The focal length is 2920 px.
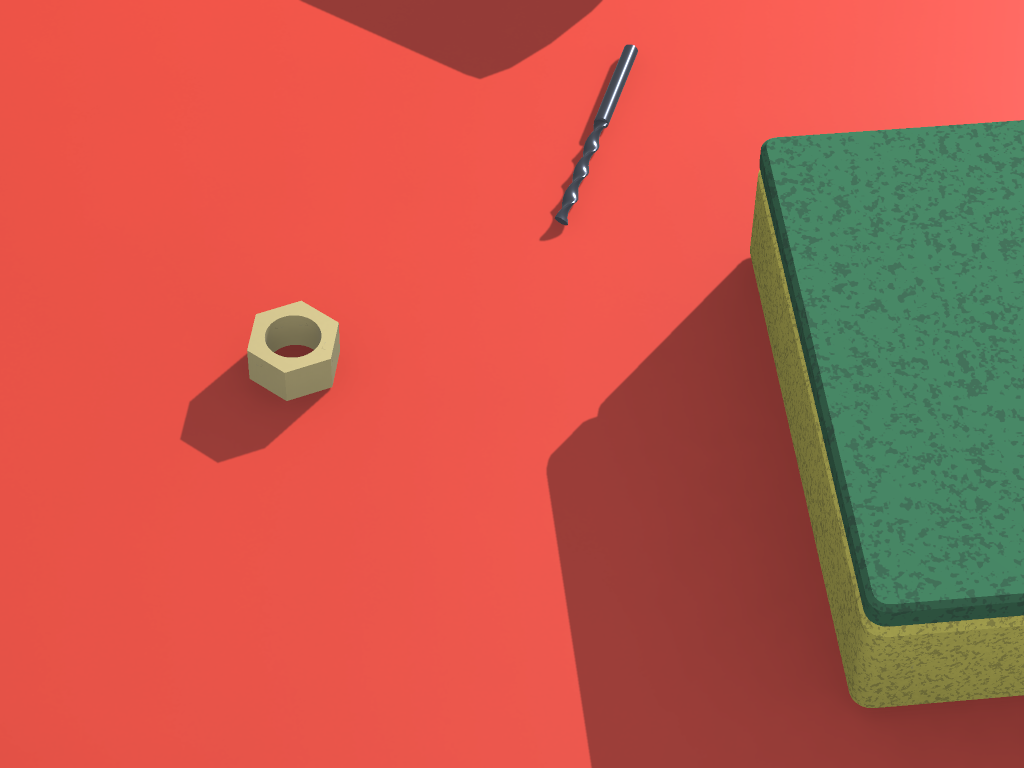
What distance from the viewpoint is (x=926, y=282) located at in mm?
535

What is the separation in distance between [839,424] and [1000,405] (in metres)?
0.03

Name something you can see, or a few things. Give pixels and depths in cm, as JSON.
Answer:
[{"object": "nut", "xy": [288, 332], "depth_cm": 56.1}]

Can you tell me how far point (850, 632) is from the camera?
1.657 ft

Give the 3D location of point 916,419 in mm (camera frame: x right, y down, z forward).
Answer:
(71, 6, 513)

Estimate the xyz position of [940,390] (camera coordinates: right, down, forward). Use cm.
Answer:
(7.6, 0.1, 51.8)

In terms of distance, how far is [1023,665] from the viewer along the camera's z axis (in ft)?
1.65

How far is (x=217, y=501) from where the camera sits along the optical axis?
539mm

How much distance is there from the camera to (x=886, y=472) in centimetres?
50.5

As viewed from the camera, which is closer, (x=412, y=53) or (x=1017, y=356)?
(x=1017, y=356)

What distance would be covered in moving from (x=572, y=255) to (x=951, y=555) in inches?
4.73

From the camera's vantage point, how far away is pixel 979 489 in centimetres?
50.3

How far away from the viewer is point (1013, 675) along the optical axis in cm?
50.5

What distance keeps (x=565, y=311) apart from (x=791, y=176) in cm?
5.3

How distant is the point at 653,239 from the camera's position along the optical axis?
58.4 cm

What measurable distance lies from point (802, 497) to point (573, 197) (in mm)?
86

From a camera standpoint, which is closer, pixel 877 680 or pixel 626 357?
pixel 877 680

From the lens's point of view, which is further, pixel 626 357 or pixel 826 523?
pixel 626 357
